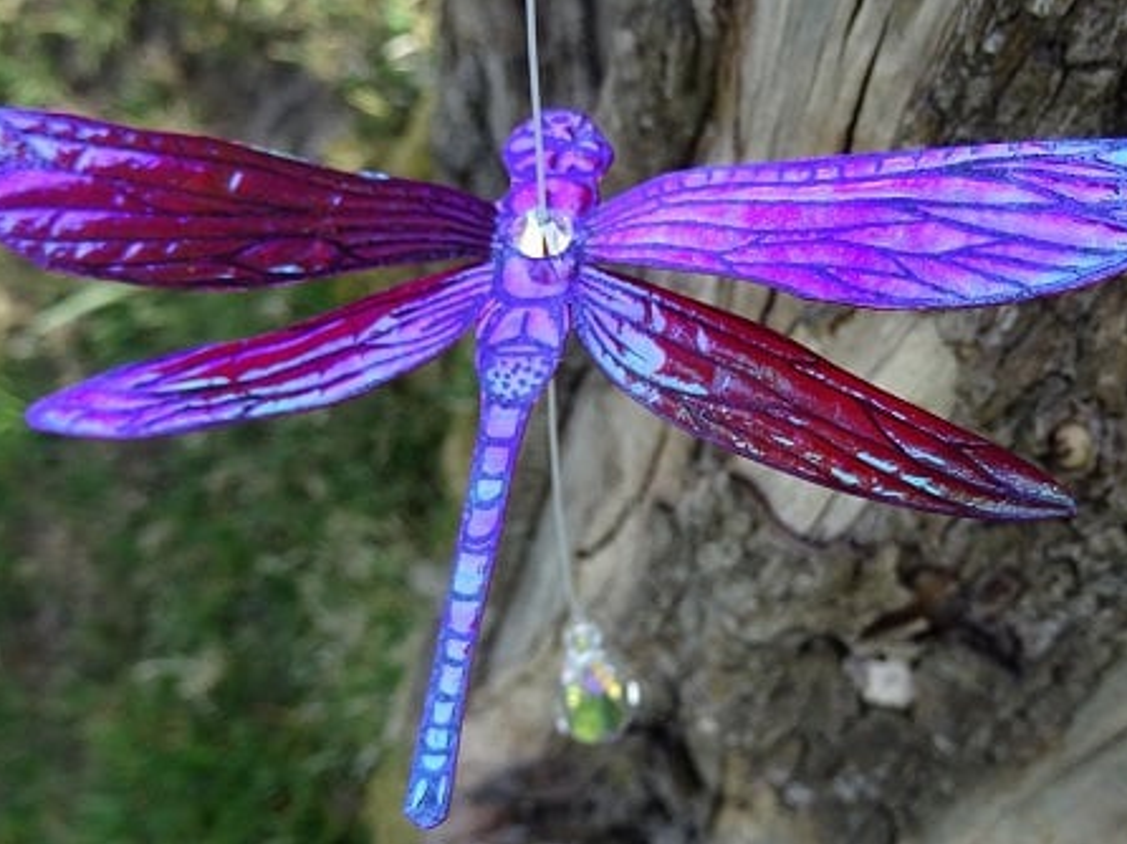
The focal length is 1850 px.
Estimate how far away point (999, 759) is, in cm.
21.8
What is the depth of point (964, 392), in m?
0.177
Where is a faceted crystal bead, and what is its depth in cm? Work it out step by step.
Location: (592, 686)
Endpoints: (582, 620), (602, 741)
Span in pixels = sqrt((602 - 582)^2 + (741 - 620)^2) = 123 px
Physical span ≈ 1.4 cm
Depth = focal length * physical span / span in pixels = 1850 * 1.4 / 123 = 21.1 cm
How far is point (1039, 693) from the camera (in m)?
0.207
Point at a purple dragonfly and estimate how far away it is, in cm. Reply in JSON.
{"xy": [567, 291], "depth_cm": 16.0}
